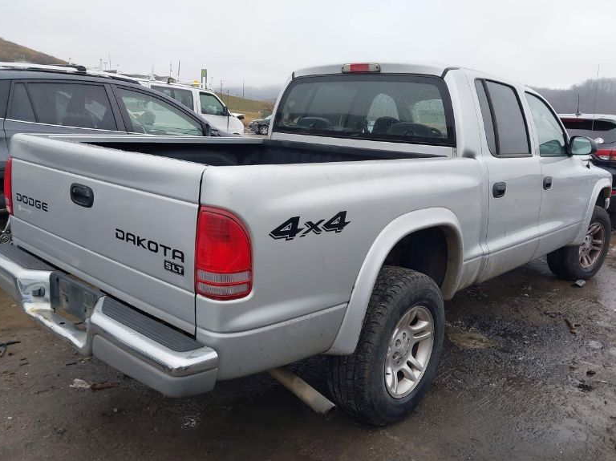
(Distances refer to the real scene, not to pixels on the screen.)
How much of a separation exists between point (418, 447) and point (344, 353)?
27.2 inches

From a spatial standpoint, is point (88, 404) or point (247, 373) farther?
point (88, 404)

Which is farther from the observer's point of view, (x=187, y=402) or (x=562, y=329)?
(x=562, y=329)

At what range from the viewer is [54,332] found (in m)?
2.44

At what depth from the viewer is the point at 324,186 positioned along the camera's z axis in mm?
2237

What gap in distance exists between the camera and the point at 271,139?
424 centimetres

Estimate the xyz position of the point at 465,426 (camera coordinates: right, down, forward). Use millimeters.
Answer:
(844, 1052, 2891)

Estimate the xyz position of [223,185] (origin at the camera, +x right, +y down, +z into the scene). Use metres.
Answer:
(-0.30, -0.16, 1.90)

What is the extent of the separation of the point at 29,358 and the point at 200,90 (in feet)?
30.0

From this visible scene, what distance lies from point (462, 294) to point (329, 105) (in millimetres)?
2221

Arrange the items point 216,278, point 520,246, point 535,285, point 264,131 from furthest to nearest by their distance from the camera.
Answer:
1. point 264,131
2. point 535,285
3. point 520,246
4. point 216,278

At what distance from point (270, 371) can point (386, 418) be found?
0.69m

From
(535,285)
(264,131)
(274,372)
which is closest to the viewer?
(274,372)

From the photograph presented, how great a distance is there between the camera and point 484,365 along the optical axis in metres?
3.61

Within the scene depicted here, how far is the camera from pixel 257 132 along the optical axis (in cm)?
2068

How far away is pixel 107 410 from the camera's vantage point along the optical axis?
9.49ft

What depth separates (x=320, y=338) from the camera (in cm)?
232

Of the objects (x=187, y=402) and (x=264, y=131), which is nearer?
(x=187, y=402)

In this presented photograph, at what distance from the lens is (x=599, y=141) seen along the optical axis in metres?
7.81

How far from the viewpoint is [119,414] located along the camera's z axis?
287 centimetres

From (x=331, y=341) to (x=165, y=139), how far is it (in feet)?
6.42

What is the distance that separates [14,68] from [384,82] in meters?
3.49

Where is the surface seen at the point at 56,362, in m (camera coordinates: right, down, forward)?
(-1.58, 0.83, 3.36)
